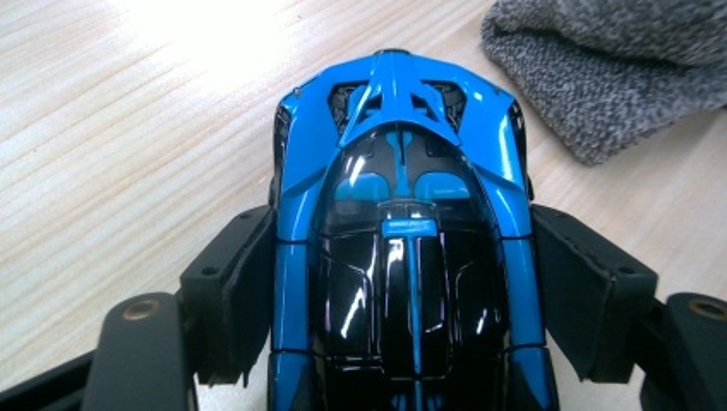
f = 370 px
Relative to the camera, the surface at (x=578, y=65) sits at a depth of 12.0 cm.
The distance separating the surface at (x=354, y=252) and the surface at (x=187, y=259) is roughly 6.9 cm.
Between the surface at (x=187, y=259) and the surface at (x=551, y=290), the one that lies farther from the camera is the surface at (x=187, y=259).
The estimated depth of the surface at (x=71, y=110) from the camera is 14.5 cm.
